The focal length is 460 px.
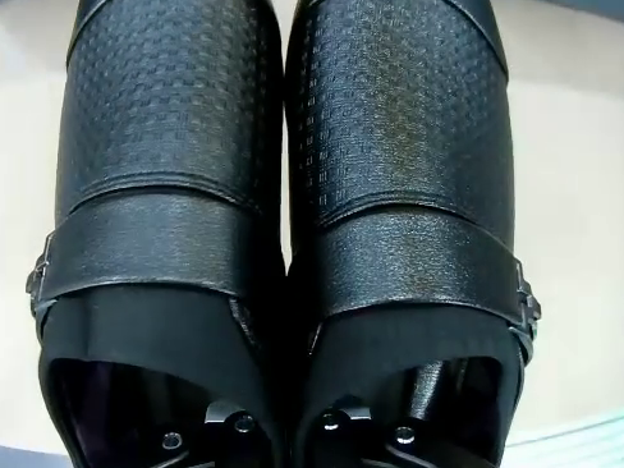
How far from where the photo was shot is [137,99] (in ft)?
0.38

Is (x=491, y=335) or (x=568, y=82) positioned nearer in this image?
(x=491, y=335)

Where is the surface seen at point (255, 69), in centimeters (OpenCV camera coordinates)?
(-1.6, -4.8, 13.0)

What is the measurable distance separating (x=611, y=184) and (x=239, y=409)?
0.40 m

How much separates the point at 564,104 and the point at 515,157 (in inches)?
2.83

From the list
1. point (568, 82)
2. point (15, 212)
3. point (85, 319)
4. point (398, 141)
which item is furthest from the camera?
point (568, 82)

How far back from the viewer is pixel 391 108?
0.389 feet

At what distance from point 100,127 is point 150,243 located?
4.1cm

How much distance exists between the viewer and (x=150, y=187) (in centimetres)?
10.8

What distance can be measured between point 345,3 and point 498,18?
27.5 cm

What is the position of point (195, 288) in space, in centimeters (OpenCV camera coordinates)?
(-2.6, 1.2, 10.0)

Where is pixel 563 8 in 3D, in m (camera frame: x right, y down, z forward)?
(0.227, -0.202, 0.339)

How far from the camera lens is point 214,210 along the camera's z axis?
0.11 metres

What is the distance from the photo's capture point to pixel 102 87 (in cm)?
12.0

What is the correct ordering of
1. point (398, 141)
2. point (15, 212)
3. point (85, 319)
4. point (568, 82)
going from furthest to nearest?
point (568, 82) → point (15, 212) → point (398, 141) → point (85, 319)

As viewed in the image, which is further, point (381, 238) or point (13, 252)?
point (13, 252)

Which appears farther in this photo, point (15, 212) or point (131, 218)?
point (15, 212)

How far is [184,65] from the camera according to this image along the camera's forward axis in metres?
0.12

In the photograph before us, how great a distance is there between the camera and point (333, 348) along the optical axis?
0.336ft

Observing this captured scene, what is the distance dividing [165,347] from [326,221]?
5.1 cm

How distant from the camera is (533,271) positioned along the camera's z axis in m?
0.36

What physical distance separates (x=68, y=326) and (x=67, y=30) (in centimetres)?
29.7

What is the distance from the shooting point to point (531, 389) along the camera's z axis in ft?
1.25
